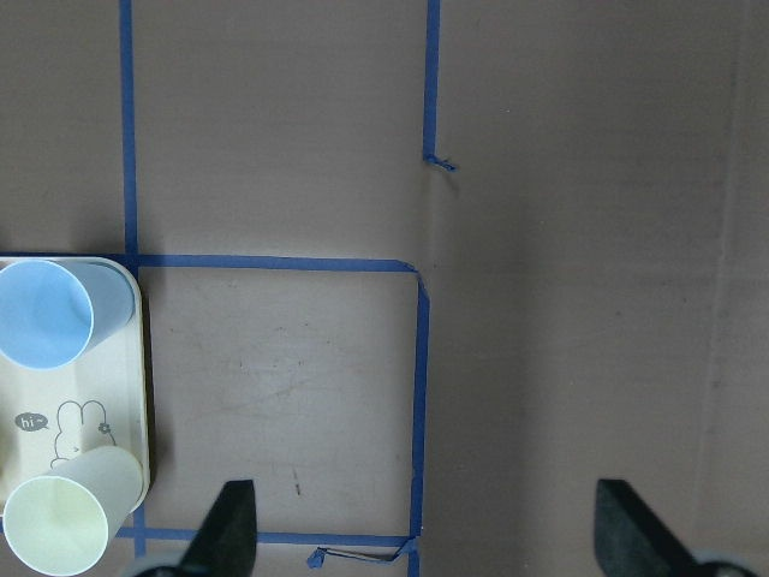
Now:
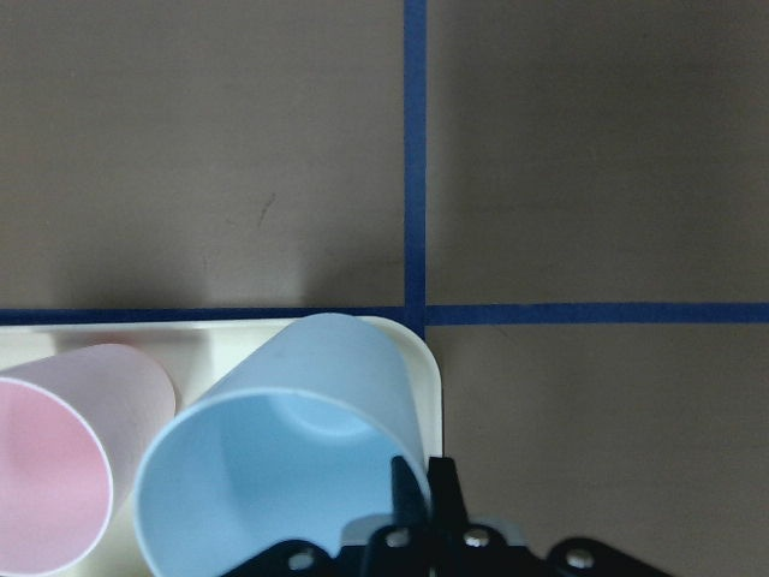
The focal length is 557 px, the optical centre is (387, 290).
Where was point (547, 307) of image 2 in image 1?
[208, 257]
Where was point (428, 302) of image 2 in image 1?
[139, 252]
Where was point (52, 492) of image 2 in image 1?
out of view
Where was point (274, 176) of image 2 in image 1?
[50, 176]
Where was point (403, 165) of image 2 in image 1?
[122, 172]
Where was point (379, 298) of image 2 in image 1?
[110, 249]
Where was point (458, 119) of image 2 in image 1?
[152, 147]
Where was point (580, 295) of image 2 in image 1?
[227, 250]
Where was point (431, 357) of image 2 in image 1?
[135, 283]
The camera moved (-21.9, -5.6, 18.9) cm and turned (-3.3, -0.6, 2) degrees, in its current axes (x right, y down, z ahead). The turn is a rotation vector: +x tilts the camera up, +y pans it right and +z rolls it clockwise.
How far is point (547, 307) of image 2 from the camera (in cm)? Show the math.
In image 1: (208, 257)
Lens distortion: small
Corrected for the turn = (208, 257) rotated by (3.3, 0.6, -2) degrees = (212, 231)
Parallax in x = 212 - 547 = -335 px
Pixels from centre = 212 - 387 = -175 px
Depth = (focal length * move right - pixels from centre * move ahead) / parallax = (557 * (-21.9) - (-175) * 18.9) / (-335) = (-12198.3 - (-3307.5)) / (-335) = -8890.8 / (-335) = 26.5 cm
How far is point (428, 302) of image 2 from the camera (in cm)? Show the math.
In image 1: (139, 252)
Lens distortion: small
Corrected for the turn = (139, 252) rotated by (3.3, 0.6, -2) degrees = (143, 228)
Parallax in x = 143 - 428 = -285 px
Pixels from centre = 143 - 387 = -244 px
Depth = (focal length * move right - pixels from centre * move ahead) / parallax = (557 * (-21.9) - (-244) * 18.9) / (-285) = (-12198.3 - (-4611.6)) / (-285) = -7586.7 / (-285) = 26.6 cm
